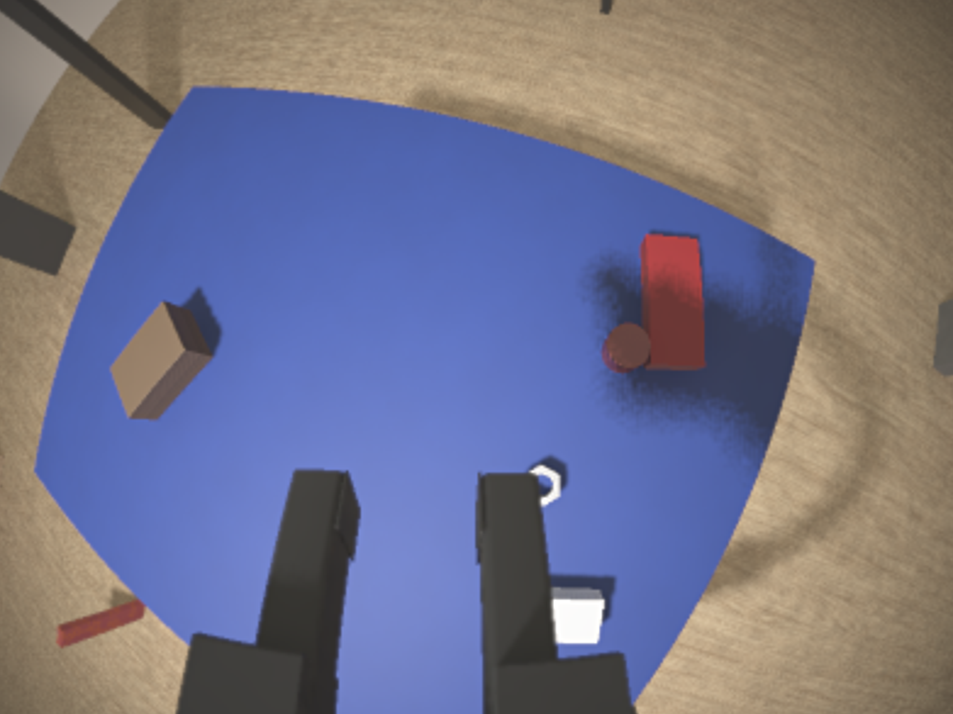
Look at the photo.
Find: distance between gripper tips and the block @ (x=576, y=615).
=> 23.3 cm
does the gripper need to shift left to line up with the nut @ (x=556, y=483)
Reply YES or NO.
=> NO
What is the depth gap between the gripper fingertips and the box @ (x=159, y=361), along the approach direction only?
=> 19.8 cm
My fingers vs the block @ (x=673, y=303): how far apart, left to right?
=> right by 16.6 cm
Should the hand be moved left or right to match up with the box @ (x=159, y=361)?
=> left
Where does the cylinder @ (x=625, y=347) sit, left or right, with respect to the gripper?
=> right
